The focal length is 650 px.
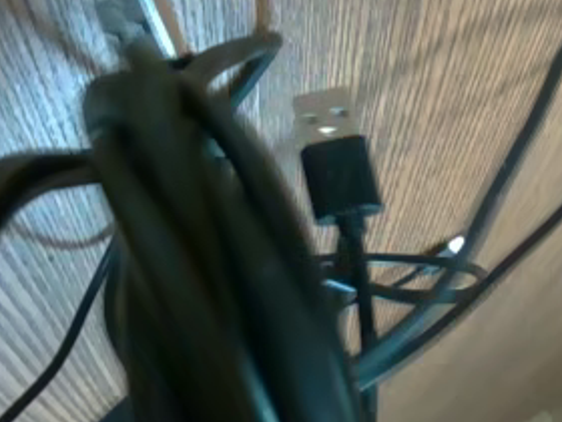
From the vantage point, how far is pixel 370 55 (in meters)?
0.190

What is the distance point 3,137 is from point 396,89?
111 mm

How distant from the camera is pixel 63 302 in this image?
0.794 ft

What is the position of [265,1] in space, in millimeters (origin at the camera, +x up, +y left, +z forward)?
(51, 3, 164)

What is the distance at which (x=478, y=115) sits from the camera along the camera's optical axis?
23.2cm

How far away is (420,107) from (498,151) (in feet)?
0.195

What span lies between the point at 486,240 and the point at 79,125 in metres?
0.217

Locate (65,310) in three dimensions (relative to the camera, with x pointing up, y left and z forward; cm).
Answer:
(-3.6, 7.6, 24.8)

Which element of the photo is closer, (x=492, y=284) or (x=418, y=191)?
(x=418, y=191)

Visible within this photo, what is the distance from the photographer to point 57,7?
0.491 ft

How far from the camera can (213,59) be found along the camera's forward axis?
165 mm

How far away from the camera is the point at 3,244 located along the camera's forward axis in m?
0.207

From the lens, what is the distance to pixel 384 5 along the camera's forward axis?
176 mm

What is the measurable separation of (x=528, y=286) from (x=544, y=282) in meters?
0.017

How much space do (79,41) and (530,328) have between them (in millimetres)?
433

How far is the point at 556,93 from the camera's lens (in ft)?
0.774

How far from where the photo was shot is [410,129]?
226 mm

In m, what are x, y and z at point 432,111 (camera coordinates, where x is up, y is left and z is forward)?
(0.034, -0.052, 0.221)

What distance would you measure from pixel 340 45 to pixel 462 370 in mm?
411
